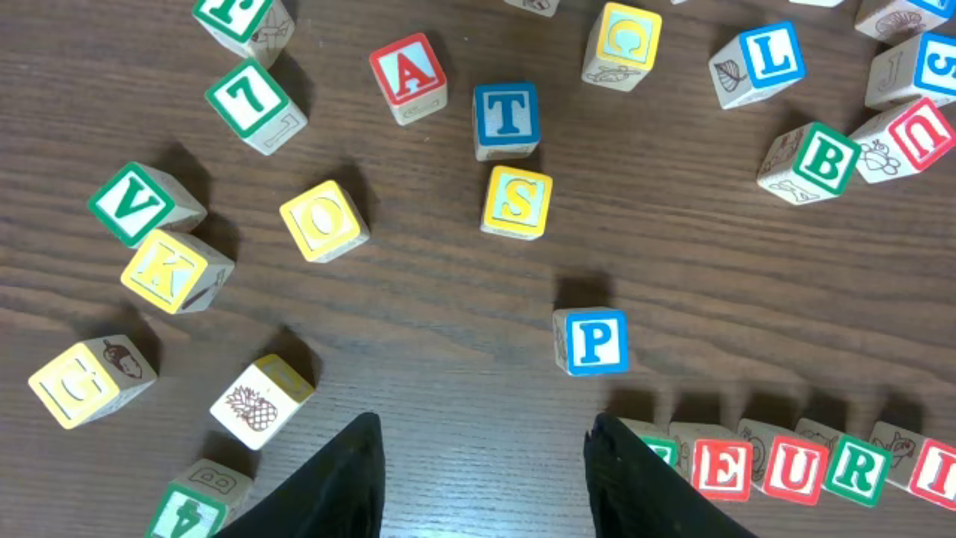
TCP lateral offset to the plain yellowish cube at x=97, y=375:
17.5 cm left
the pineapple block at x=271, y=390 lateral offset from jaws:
9.7 cm left
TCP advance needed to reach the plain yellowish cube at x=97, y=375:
10.5 cm
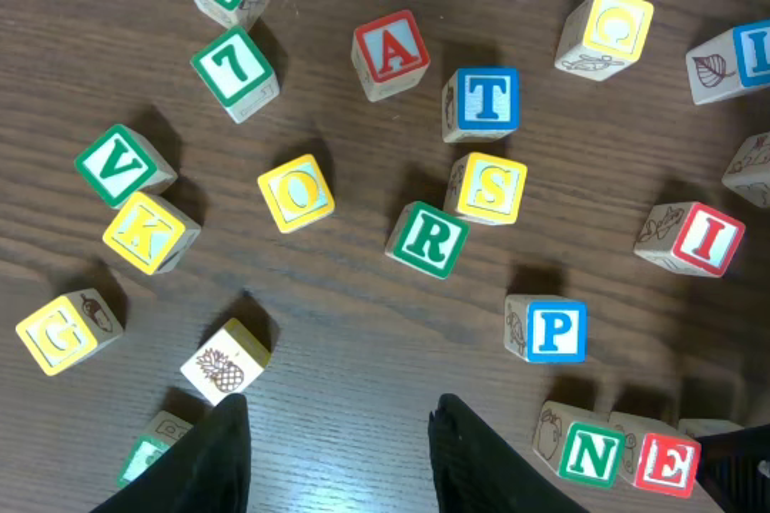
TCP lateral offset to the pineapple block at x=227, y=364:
5.2 cm left
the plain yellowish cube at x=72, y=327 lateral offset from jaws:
12.7 cm left
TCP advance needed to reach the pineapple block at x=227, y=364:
10.8 cm
